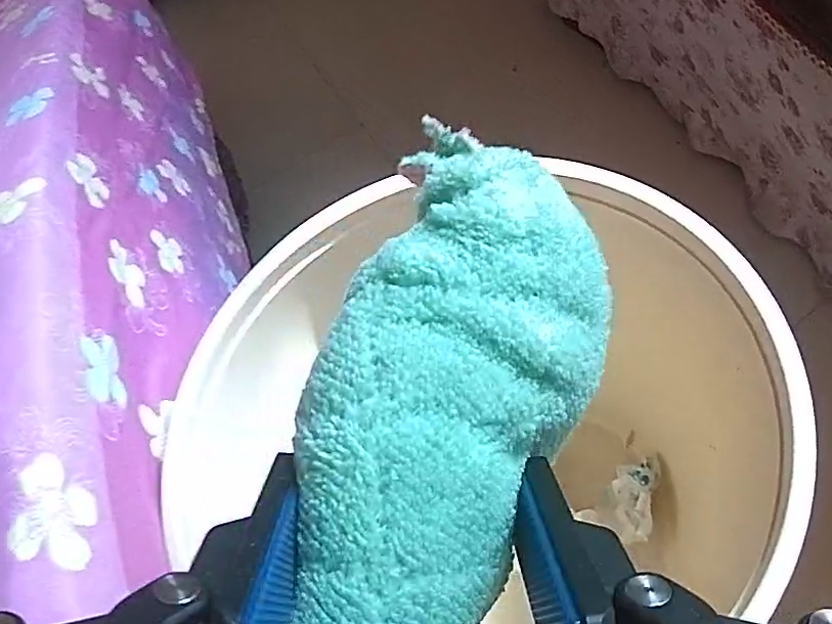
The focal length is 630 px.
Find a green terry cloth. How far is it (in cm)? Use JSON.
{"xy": [457, 364], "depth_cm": 10.3}
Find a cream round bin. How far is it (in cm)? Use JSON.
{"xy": [702, 377], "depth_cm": 27.5}
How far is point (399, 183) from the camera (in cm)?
29.9
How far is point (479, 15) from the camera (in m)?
0.959
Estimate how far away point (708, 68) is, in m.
0.535
